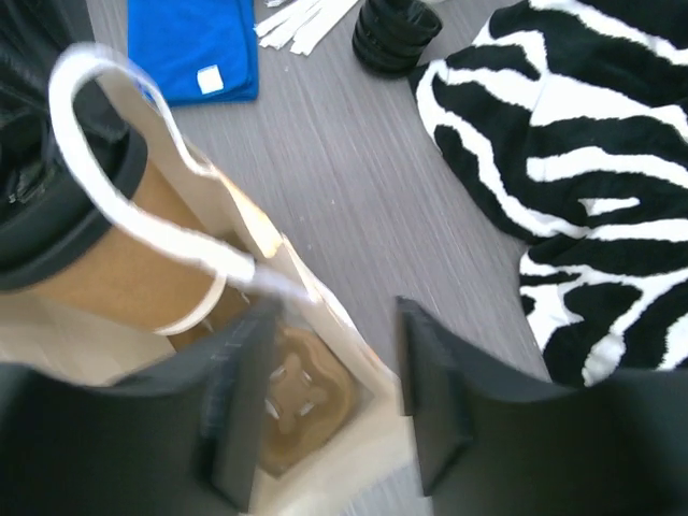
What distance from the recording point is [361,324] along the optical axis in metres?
0.446

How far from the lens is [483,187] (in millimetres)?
477

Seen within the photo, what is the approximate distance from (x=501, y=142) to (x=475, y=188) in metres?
0.058

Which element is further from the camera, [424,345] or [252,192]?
[252,192]

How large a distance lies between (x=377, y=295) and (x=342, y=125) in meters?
0.213

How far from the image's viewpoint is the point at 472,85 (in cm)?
47.1

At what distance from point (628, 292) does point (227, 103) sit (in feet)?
1.538

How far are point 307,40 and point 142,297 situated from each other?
1.512 ft

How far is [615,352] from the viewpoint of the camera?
0.377 m

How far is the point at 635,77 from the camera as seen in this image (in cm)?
36.7

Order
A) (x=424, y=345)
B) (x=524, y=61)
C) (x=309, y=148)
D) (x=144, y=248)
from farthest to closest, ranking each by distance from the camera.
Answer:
(x=309, y=148) > (x=524, y=61) > (x=144, y=248) > (x=424, y=345)

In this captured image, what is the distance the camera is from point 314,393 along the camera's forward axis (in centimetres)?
38.5

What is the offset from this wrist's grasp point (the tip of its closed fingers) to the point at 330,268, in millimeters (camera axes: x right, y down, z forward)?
(-14, -6, 312)

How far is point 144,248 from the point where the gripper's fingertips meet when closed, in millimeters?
90

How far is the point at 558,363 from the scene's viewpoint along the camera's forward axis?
17.31 inches

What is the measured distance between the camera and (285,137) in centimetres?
50.2

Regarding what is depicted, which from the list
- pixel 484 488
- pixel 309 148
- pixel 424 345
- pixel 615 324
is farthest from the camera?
pixel 309 148

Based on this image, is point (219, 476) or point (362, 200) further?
point (362, 200)

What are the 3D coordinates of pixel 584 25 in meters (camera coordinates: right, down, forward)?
(0.226, -0.220, 0.394)

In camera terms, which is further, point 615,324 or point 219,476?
point 615,324

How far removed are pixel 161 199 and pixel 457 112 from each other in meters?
0.390

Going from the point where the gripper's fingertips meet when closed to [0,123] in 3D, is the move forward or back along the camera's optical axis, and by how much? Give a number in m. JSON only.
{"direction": "forward", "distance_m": 0.030}

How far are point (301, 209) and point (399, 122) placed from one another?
0.168 m

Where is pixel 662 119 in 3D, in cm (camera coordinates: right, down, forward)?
(26.6, -11.5, 34.9)

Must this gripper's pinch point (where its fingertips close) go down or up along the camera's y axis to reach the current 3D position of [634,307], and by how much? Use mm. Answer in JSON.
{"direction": "down", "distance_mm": 25}

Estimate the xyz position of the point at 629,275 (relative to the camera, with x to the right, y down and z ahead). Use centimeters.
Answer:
(24.2, 1.6, 35.6)

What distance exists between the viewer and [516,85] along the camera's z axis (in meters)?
0.431
